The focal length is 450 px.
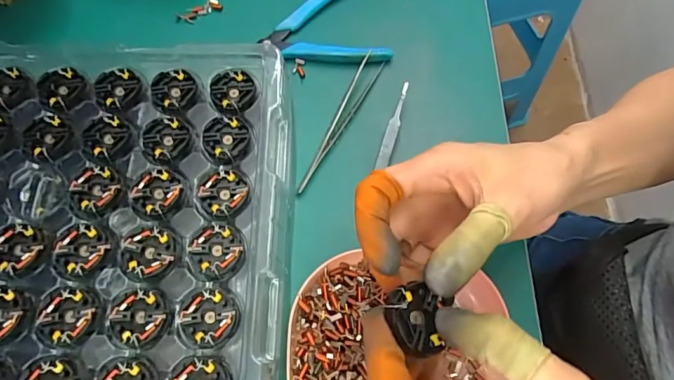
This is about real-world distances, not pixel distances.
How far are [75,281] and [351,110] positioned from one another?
0.733ft

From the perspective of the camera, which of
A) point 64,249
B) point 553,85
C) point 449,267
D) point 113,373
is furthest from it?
point 553,85

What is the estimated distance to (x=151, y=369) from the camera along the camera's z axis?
0.25 metres

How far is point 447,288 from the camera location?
7.82 inches

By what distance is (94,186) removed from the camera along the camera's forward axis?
0.29 meters

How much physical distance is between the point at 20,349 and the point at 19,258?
0.05m

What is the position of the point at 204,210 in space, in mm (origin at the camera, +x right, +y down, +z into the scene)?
(-84, 13, 283)

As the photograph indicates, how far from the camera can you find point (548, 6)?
844 mm

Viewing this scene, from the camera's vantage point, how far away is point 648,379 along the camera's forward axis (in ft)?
0.96

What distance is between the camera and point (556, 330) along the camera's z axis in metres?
0.33

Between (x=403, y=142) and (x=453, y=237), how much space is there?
0.503 ft

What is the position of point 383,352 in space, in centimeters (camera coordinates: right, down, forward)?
(1.9, 6.6, 18.2)

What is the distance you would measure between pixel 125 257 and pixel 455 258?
0.19 meters

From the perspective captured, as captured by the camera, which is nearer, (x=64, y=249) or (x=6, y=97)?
(x=64, y=249)

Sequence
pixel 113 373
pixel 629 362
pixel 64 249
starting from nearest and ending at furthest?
pixel 113 373 → pixel 64 249 → pixel 629 362

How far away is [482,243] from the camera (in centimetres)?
20.4

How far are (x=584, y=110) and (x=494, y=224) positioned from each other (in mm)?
1210

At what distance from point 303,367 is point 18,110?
0.26 meters

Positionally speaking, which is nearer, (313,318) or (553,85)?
(313,318)

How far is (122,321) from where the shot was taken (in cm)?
25.4

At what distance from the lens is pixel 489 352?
6.82 inches

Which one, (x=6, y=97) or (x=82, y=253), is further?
(x=6, y=97)

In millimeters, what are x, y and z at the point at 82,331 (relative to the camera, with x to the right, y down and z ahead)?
(-143, 79, 251)
